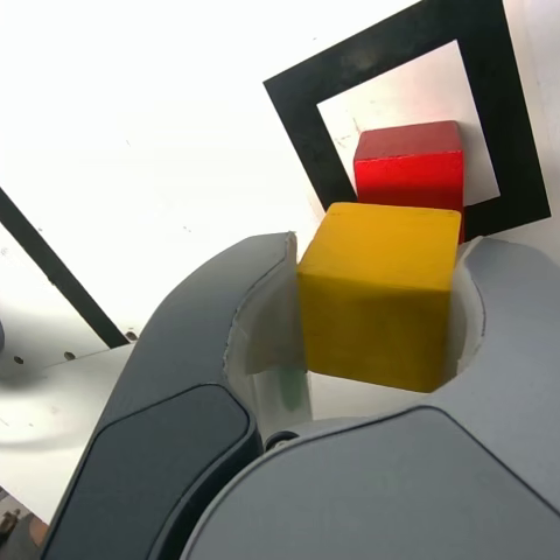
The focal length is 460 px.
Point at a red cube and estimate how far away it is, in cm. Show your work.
Pixel: (407, 163)
Opposite edges: (354, 166), (463, 166)
Apparent size = 463 - 354 = 109 px
True size: about 3.9 cm
Depth = focal length * true size / apparent size = 460 * 3.9 / 109 = 16.5 cm
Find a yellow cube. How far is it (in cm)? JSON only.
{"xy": [376, 291], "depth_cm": 11.3}
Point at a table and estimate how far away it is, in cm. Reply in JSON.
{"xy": [140, 81], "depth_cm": 21.0}
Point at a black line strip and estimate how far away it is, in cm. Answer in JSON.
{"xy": [29, 245], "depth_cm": 28.2}
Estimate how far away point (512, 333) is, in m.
0.074
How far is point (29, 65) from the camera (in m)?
0.217
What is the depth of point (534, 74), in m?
0.178
